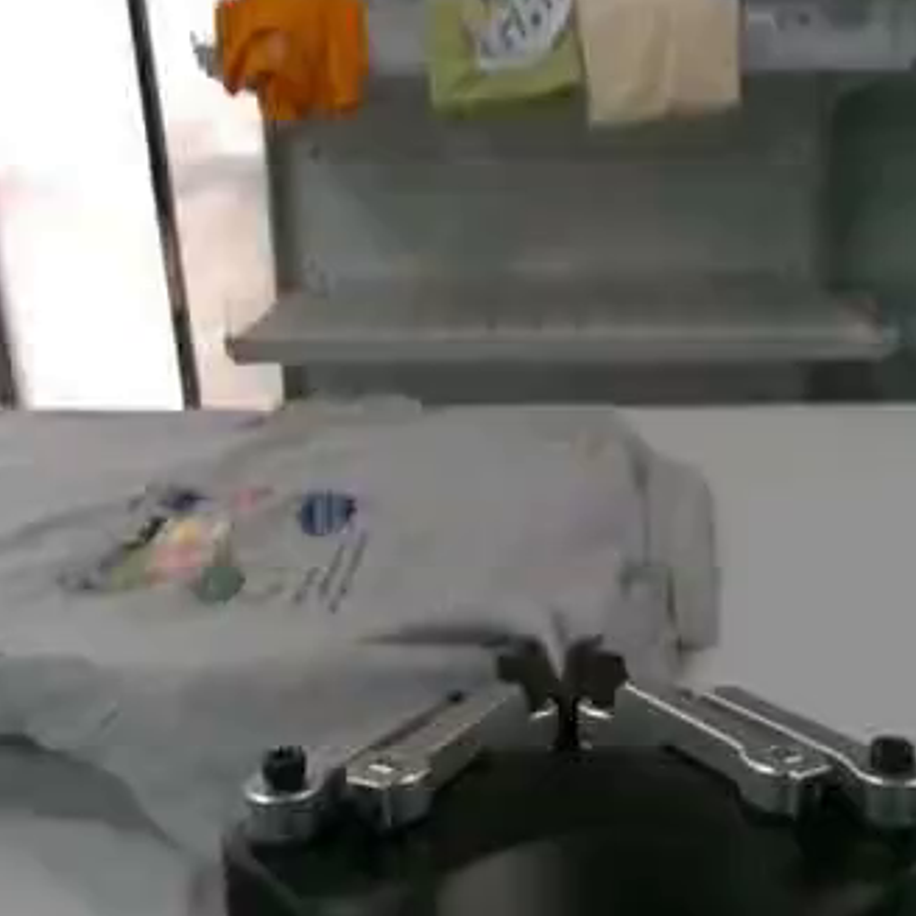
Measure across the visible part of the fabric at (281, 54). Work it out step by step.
True size ≈ 18.4 cm
Opposite edges: (219, 54), (367, 54)
Apparent size = 367 − 219 = 148 px
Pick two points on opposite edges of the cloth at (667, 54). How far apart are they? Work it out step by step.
True size ≈ 19.0 cm
Opposite edges: (582, 54), (738, 54)
Apparent size = 738 − 582 = 156 px
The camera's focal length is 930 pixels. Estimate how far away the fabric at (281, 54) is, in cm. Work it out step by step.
Distance = focal length × true size / apparent size = 930 × 18.4 / 148 = 115.6 cm
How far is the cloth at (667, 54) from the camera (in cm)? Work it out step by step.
Distance = focal length × true size / apparent size = 930 × 19.0 / 156 = 113.3 cm
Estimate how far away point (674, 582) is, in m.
0.43
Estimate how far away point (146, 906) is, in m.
0.27
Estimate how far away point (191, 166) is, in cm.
176.1
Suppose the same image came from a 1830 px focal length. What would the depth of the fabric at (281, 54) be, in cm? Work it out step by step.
Distance = focal length × true size / apparent size = 1830 × 18.4 / 148 = 227.5 cm
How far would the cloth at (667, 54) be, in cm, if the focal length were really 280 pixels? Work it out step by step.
Distance = focal length × true size / apparent size = 280 × 19.0 / 156 = 34.1 cm
